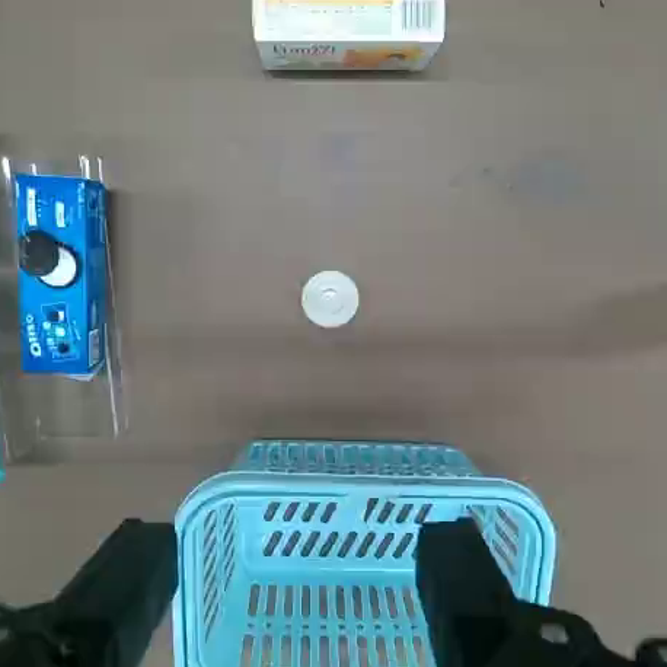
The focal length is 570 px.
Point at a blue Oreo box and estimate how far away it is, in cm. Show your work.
Position in the image: (61, 208)
Endpoints: (61, 176), (61, 373)
Size in pixels = 373 - 176 = 197 px
Actual size ≈ 17.4 cm
Depth = focal length × actual size / size in pixels = 570 × 17.4 / 197 = 50.3 cm
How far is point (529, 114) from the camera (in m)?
0.564
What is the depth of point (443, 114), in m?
0.561
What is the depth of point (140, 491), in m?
0.633
